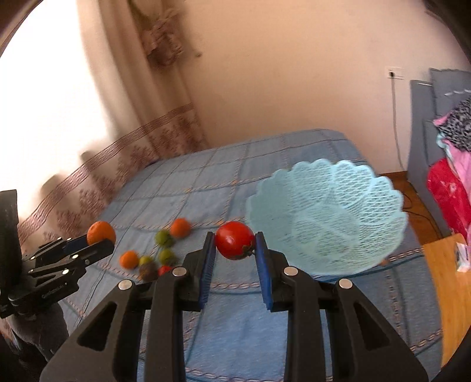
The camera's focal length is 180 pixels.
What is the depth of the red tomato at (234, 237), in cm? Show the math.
Actual size ≈ 2.5 cm
Opposite edges: (234, 221), (234, 259)
Size in pixels = 259 - 221 = 38 px
Distance from the camera = focal length · actual size / size in pixels = 180 · 2.5 / 38 = 11.8 cm
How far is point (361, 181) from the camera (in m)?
0.238
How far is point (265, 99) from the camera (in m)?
1.087
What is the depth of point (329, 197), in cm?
27.4
